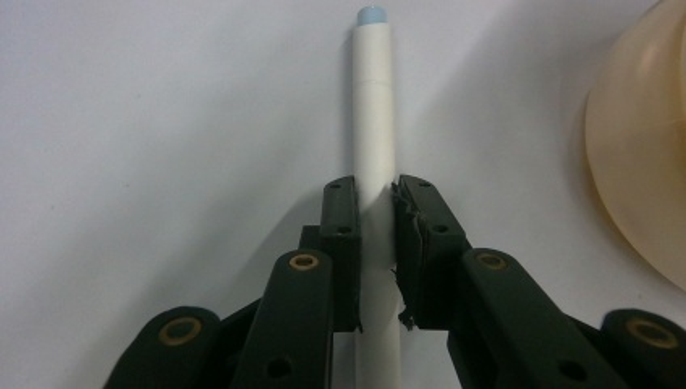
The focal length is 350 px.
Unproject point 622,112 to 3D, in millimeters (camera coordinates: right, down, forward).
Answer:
(73, -22, 92)

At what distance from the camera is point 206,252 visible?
0.358 feet

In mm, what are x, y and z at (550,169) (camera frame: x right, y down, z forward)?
(67, -8, 112)

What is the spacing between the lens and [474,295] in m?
0.06

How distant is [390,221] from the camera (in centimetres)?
9.1

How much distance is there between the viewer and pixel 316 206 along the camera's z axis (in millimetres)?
111

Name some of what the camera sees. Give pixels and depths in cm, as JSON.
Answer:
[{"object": "white pen", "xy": [372, 122], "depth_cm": 9.4}, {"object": "white sheet", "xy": [162, 122], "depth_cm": 11.8}]

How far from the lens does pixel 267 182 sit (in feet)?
0.37

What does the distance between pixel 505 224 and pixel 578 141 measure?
0.124 feet

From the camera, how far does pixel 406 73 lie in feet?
0.39

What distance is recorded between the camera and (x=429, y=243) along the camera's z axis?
72 mm

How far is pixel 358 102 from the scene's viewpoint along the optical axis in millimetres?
97

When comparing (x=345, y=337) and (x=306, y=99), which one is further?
(x=306, y=99)

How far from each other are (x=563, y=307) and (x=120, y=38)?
173 millimetres

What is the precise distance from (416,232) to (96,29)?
135mm

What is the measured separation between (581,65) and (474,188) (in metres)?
0.06

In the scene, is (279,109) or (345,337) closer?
(345,337)
